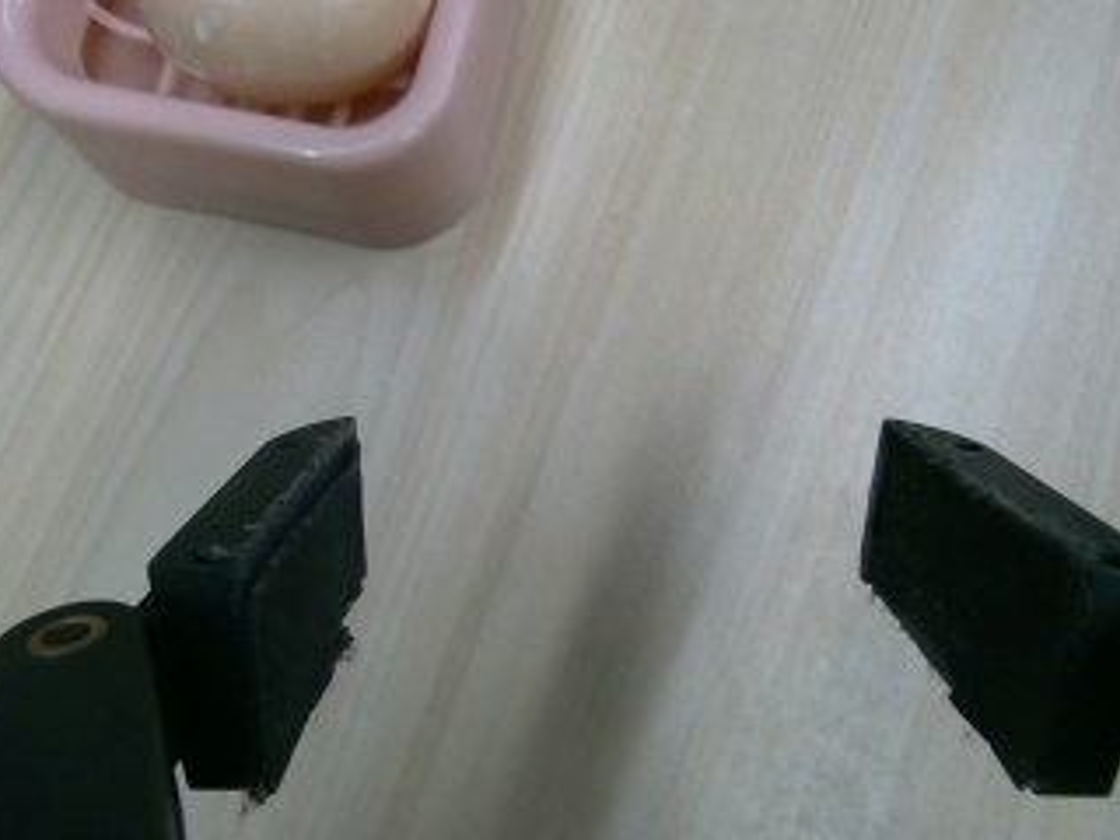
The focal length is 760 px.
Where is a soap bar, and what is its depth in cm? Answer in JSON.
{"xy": [278, 50], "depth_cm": 12.3}
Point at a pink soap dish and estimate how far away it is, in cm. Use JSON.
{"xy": [362, 169], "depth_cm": 12.8}
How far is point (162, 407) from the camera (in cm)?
15.3
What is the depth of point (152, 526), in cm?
14.9
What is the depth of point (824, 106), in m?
0.161
